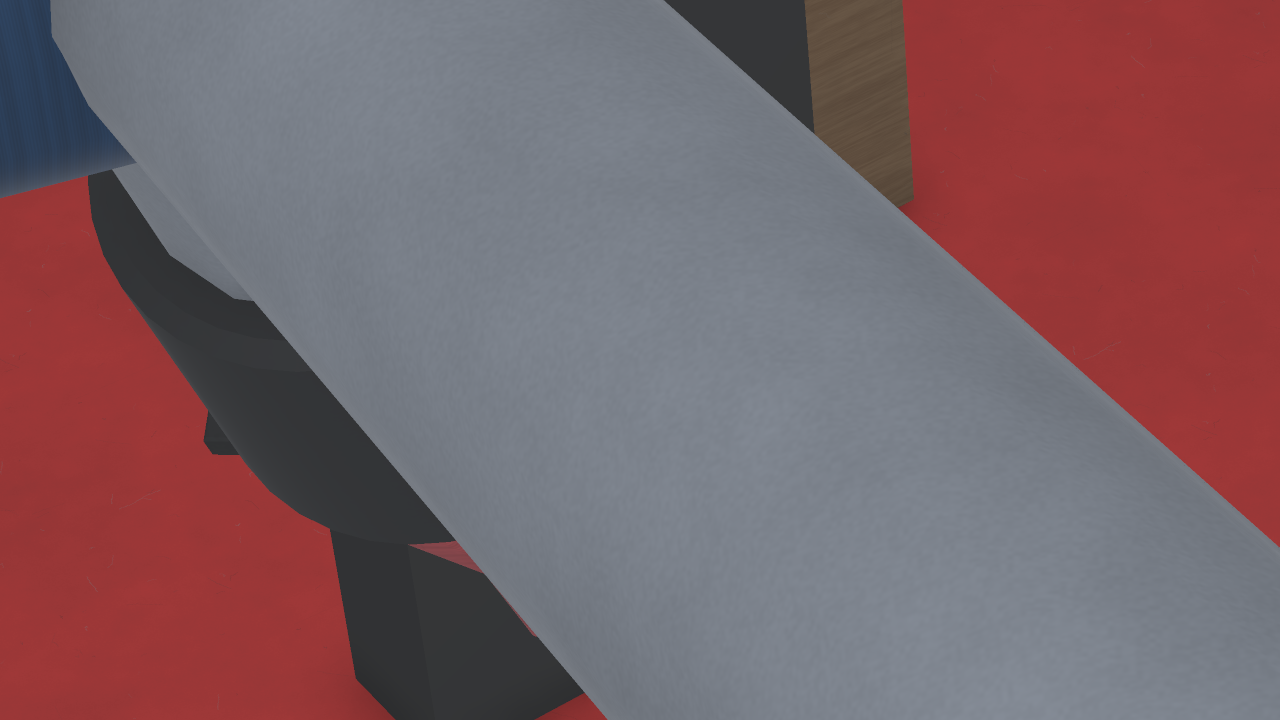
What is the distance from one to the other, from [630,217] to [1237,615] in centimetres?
8.2

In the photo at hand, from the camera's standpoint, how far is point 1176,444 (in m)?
2.248

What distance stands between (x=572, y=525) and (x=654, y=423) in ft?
0.043

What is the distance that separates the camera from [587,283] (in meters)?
0.412

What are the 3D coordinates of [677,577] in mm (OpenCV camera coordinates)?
(3, 19, 388)

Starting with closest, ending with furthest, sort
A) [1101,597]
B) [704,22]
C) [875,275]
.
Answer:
1. [1101,597]
2. [875,275]
3. [704,22]

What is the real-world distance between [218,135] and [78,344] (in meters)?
1.936

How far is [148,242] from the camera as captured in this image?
600 millimetres

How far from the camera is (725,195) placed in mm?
415

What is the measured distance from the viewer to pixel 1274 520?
219.8 centimetres

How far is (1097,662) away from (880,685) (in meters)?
0.020

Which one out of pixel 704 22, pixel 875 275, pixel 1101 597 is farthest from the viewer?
pixel 704 22

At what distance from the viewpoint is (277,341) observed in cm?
58.9

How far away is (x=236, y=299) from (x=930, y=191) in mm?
1844

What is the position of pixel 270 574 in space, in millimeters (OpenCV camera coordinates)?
(-184, 107, 2231)

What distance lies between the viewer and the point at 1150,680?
350mm

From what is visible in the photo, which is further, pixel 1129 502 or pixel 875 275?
pixel 875 275

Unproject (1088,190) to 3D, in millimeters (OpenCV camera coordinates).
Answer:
(242, -91, 2412)

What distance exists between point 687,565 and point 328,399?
216 mm

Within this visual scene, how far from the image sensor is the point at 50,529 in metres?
2.271

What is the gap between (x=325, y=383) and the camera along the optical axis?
18.28 inches

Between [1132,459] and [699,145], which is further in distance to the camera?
[699,145]
